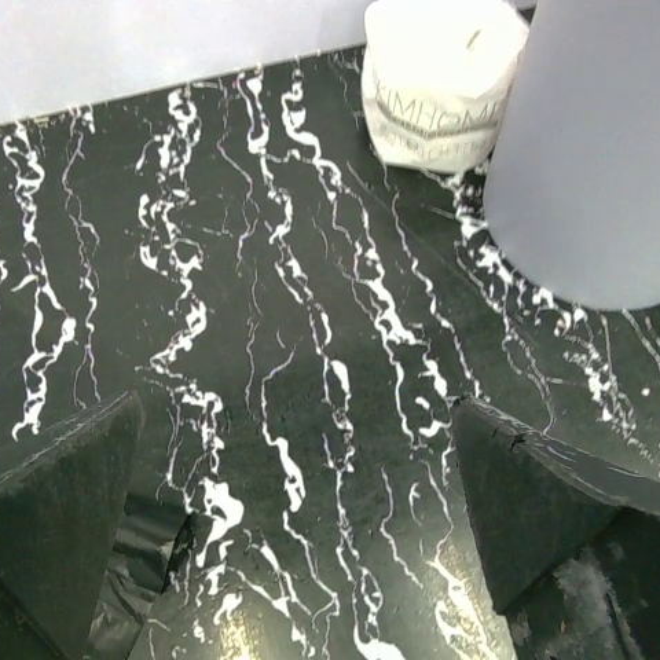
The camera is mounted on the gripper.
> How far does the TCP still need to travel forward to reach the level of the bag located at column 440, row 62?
The bag located at column 440, row 62 lies ahead of the gripper tips, along the gripper axis, by 329mm.
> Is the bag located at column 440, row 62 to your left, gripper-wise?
no
